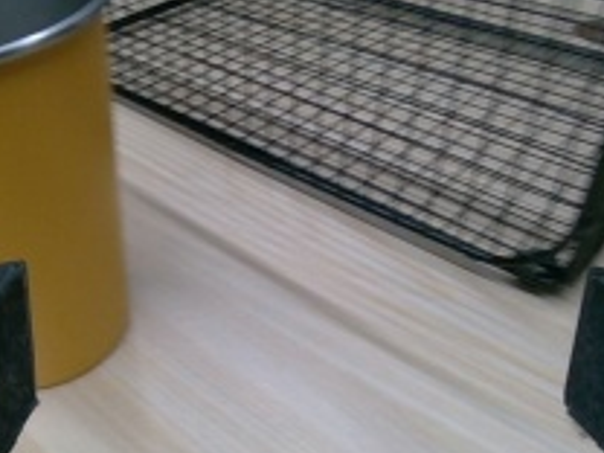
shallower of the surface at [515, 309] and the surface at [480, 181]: surface at [515, 309]
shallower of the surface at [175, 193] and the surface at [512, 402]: surface at [512, 402]
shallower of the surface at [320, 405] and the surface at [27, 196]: surface at [27, 196]
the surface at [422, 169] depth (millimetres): 294
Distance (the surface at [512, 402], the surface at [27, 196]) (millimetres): 153
